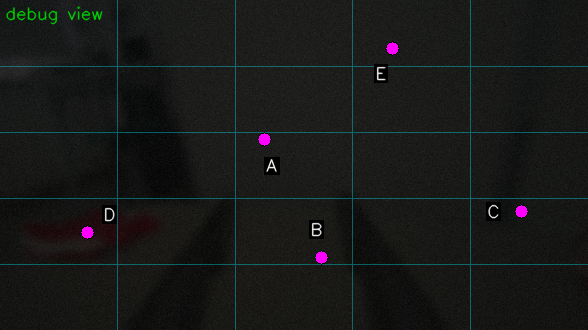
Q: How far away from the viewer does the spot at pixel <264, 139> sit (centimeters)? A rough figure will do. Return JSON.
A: {"result_cm": 81}
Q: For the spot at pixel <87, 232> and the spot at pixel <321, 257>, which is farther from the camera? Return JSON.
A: {"result": "spot at pixel <87, 232>"}
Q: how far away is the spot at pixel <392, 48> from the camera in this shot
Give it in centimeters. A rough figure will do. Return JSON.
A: {"result_cm": 62}
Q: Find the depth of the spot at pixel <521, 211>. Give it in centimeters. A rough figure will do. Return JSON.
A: {"result_cm": 62}
